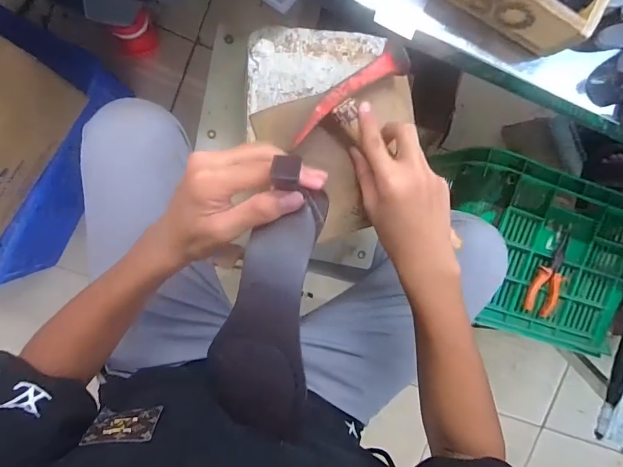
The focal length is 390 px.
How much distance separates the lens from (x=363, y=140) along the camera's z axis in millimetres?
388

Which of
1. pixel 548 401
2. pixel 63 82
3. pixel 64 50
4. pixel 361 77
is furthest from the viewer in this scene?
pixel 548 401

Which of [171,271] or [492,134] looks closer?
[171,271]

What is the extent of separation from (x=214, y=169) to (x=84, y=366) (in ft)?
0.820

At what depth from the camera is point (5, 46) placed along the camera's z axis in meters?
0.526

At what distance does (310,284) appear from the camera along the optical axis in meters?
1.289

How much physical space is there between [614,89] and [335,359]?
0.489 meters

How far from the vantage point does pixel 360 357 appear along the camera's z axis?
0.599 meters

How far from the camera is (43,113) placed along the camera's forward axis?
2.246 feet

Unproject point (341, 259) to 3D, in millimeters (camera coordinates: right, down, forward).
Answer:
(43, 39, 590)

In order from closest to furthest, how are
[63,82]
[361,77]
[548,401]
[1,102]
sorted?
[361,77], [1,102], [63,82], [548,401]

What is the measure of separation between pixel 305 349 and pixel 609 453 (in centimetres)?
164.6

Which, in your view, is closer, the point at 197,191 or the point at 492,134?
the point at 197,191

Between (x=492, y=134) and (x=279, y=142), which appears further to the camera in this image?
(x=492, y=134)

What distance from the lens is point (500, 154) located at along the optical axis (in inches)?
28.80

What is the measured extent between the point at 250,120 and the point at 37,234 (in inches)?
31.08

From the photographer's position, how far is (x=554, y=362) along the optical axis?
1513mm

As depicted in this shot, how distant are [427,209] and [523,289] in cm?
50.1

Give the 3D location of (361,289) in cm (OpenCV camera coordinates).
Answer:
(7.4, 8.4, 60.5)

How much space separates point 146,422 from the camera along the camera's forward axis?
0.966ft

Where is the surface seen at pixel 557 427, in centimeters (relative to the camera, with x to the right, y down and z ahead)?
(86.5, 68.5, 147.8)

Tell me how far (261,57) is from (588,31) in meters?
0.329

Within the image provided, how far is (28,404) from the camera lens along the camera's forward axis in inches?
11.73
